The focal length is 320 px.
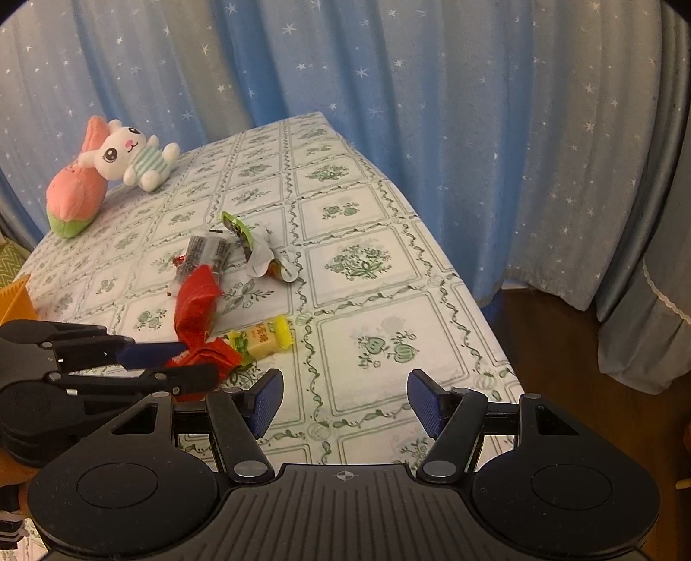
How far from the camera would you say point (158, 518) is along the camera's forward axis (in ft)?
0.125

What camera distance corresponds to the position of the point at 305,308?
0.802ft

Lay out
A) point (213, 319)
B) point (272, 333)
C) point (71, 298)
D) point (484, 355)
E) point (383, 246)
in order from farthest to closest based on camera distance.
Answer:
point (71, 298)
point (383, 246)
point (213, 319)
point (272, 333)
point (484, 355)

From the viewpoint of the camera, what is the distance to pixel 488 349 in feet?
0.625

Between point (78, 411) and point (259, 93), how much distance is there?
2.551ft

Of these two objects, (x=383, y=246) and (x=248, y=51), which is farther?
(x=248, y=51)

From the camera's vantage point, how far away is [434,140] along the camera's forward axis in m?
0.722

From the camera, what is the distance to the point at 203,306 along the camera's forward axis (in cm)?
21.8

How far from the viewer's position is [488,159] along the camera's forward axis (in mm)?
684

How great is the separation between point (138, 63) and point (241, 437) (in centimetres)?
94.8

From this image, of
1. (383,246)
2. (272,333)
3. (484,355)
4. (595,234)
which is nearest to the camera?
(484,355)

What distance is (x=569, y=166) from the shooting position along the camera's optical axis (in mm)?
733

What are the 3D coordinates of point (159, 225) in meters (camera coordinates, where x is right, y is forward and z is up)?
(-0.258, 0.391, 0.102)

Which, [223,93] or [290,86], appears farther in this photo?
[290,86]

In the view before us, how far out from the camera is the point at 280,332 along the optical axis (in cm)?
22.2

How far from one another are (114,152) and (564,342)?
1.394 m

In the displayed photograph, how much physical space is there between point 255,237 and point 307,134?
0.326 meters

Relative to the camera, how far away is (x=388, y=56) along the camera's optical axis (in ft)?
1.900

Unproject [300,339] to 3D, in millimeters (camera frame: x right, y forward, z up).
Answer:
(-31, 226, -29)

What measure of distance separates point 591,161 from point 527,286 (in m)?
0.587

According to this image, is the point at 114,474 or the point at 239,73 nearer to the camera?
the point at 114,474

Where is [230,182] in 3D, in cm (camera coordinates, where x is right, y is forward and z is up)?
(-16.9, 43.8, 17.4)

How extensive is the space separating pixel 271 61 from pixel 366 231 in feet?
2.015
